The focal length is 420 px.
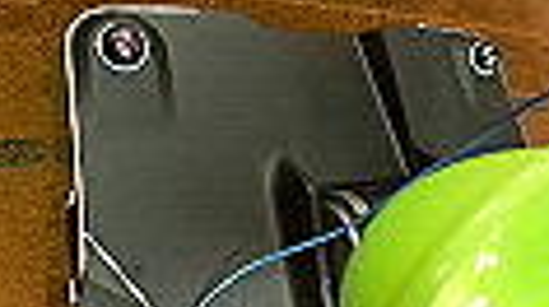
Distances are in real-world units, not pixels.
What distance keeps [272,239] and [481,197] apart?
345mm

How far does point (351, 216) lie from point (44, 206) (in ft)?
1.415

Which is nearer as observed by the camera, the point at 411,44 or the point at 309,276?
the point at 309,276

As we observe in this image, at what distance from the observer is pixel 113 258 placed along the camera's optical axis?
1.288 ft

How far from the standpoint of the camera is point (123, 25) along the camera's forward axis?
1.486ft

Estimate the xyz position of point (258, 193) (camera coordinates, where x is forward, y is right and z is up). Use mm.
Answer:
(457, -18, -43)

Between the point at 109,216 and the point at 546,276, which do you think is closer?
the point at 546,276

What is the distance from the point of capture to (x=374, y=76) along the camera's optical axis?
0.628 metres

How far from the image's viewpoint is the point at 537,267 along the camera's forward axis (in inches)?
5.77

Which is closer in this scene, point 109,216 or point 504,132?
point 109,216

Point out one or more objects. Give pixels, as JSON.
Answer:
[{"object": "green bowl", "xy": [500, 258]}]

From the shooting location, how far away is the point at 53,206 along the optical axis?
0.576m

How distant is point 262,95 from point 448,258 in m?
0.409

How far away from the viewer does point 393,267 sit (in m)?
0.122

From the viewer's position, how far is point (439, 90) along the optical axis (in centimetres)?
62.7

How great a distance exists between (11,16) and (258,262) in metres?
0.455

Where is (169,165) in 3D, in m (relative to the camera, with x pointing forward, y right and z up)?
(0.438, -0.109, -0.012)

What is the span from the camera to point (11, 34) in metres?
0.559
